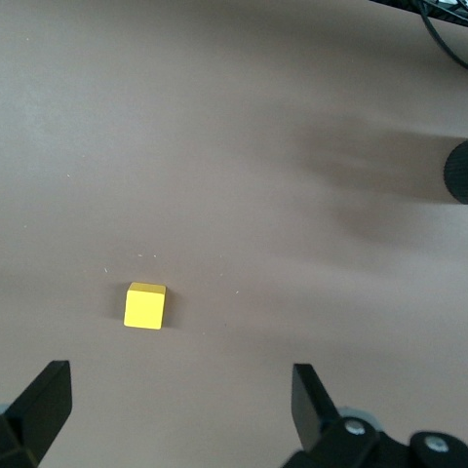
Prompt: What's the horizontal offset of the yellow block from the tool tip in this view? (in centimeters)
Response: 7.1 cm left.

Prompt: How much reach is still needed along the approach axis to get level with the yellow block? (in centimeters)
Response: About 32.8 cm.

